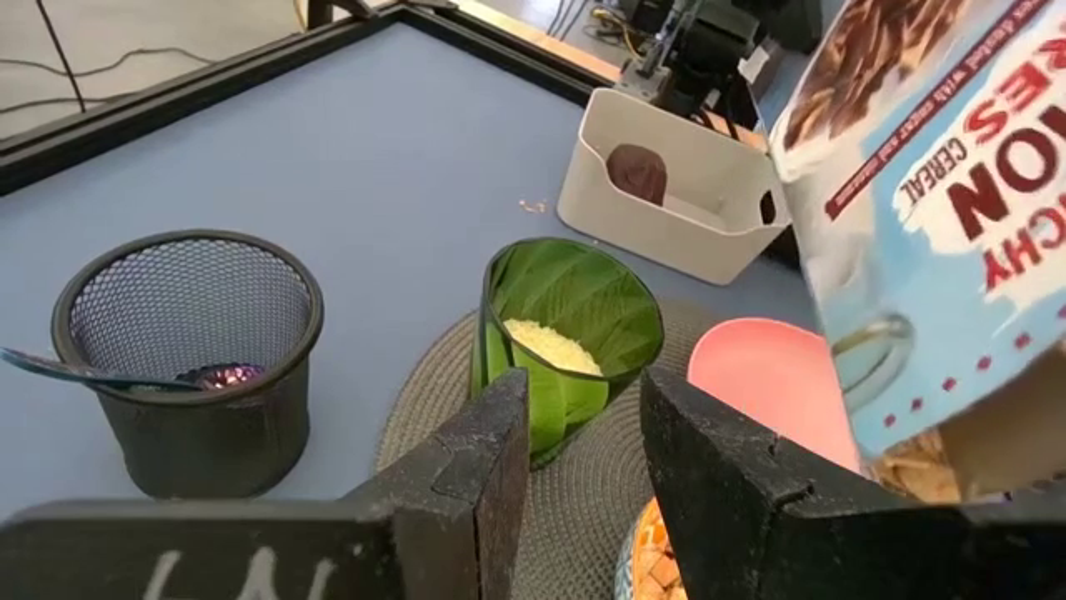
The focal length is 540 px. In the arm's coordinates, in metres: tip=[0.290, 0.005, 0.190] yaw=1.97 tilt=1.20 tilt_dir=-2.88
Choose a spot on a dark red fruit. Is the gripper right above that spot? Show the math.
Dark red fruit: pixel (638, 170)
Going straight down, the gripper lands: below the image
Error right in the image ~ 0.124 m
Error up in the image ~ 0.368 m
Image right, in the arm's axes = (cos(yaw), sin(yaw)) = (cos(1.97), sin(1.97)) = (-0.389, 0.921)
Image up, in the arm's axes = (-sin(yaw), cos(yaw)) = (-0.921, -0.389)
Move = error right * image right + error up * image up = 0.124 * (-0.389, 0.921) + 0.368 * (-0.921, -0.389) = (-0.387, -0.029) m
New position = tip + move = (0.290, 0.005) + (-0.387, -0.029) = (-0.097, -0.024) m
Length of the move = sqrt((-0.387)**2 + (-0.029)**2) = 0.388 m
Lined up (within 0.02 m)? 0.388 >= 0.02, so no
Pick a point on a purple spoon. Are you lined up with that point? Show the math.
Purple spoon: pixel (54, 369)
Going straight down, the gripper lands: below the image
Error right in the image ~ -0.141 m
Error up in the image ~ 0.041 m
Image right, in the arm's axes = (cos(yaw), sin(yaw)) = (cos(1.97), sin(1.97)) = (-0.389, 0.921)
Image up, in the arm's axes = (-sin(yaw), cos(yaw)) = (-0.921, -0.389)
Move = error right * image right + error up * image up = -0.141 * (-0.389, 0.921) + 0.041 * (-0.921, -0.389) = (0.017, -0.146) m
New position = tip + move = (0.290, 0.005) + (0.017, -0.146) = (0.307, -0.141) m
Length of the move = sqrt(0.017**2 + (-0.146)**2) = 0.147 m
Lined up (within 0.02 m)? 0.147 >= 0.02, so no
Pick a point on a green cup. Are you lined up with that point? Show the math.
Green cup: pixel (558, 340)
Going straight down, the gripper lands: below the image
Error right in the image ~ 0.046 m
Error up in the image ~ 0.149 m
Image right, in the arm's axes = (cos(yaw), sin(yaw)) = (cos(1.97), sin(1.97)) = (-0.389, 0.921)
Image up, in the arm's axes = (-sin(yaw), cos(yaw)) = (-0.921, -0.389)
Move = error right * image right + error up * image up = 0.046 * (-0.389, 0.921) + 0.149 * (-0.921, -0.389) = (-0.155, -0.016) m
New position = tip + move = (0.290, 0.005) + (-0.155, -0.016) = (0.135, -0.011) m
Length of the move = sqrt((-0.155)**2 + (-0.016)**2) = 0.156 m
Lined up (within 0.02 m)? 0.156 >= 0.02, so no
